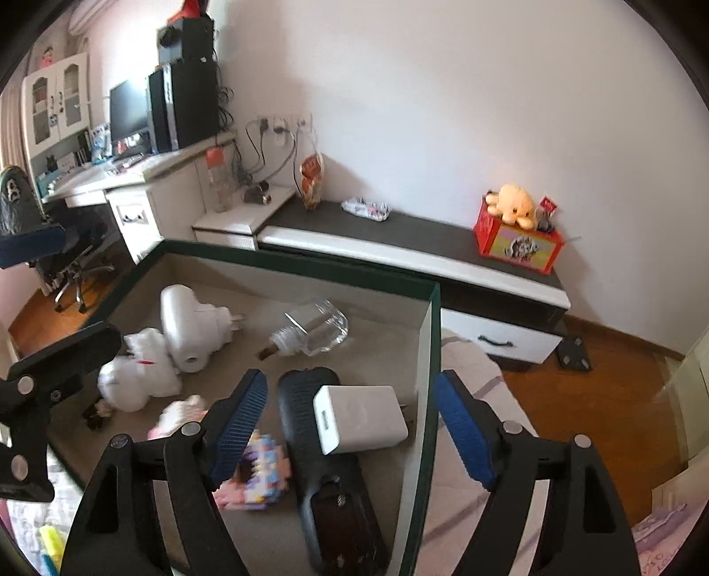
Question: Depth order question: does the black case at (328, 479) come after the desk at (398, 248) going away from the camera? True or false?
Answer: False

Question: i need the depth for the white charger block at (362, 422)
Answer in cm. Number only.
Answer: 14.7

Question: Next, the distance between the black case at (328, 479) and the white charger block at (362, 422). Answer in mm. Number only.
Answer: 40

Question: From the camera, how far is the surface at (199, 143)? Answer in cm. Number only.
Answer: 81.0

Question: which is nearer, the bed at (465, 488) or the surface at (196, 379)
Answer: bed at (465, 488)

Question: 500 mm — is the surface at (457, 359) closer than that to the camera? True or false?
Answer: True

